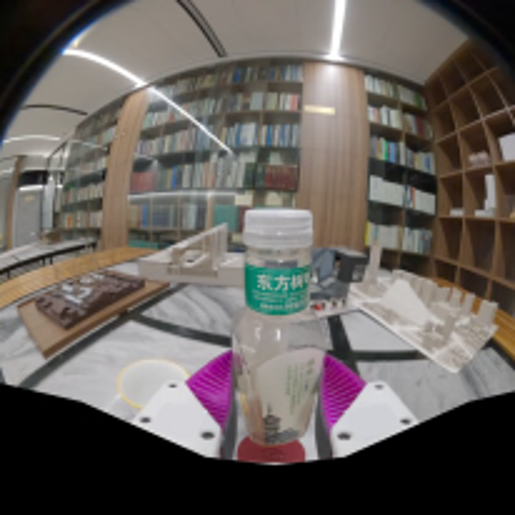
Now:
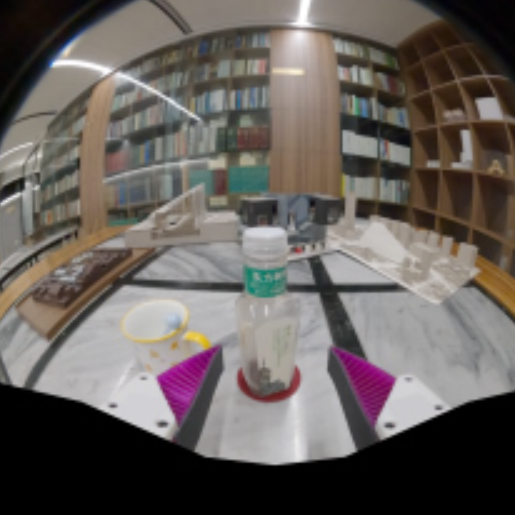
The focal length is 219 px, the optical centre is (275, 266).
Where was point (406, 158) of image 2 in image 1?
[431, 206]
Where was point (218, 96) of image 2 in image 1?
[250, 129]
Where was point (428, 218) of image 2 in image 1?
[449, 269]
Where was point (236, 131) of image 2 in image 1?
[264, 168]
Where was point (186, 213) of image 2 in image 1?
[205, 252]
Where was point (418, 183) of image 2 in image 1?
[441, 233]
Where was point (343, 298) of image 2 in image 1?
[361, 368]
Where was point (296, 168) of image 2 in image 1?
[321, 213]
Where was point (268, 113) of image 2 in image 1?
[298, 153]
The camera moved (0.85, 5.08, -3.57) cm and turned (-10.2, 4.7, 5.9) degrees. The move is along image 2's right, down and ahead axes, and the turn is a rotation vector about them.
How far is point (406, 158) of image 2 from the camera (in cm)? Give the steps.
In image 1: (431, 206)
Lens distortion: too large to triangulate
Depth: about 201.3 cm
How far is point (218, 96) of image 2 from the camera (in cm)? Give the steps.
In image 1: (250, 129)
Lens distortion: too large to triangulate
Depth: about 178.1 cm
